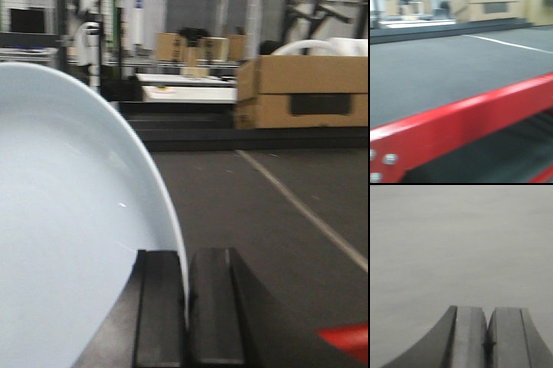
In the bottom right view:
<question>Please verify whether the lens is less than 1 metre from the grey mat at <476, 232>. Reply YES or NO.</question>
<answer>YES</answer>
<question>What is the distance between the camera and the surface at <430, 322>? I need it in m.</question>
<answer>Somewhere near 0.340 metres.</answer>
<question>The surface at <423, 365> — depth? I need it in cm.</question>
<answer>Close to 8.3 centimetres.</answer>
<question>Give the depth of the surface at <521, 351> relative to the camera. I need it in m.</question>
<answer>Its depth is about 0.093 metres.</answer>
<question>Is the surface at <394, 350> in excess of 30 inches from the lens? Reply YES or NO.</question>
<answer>NO</answer>
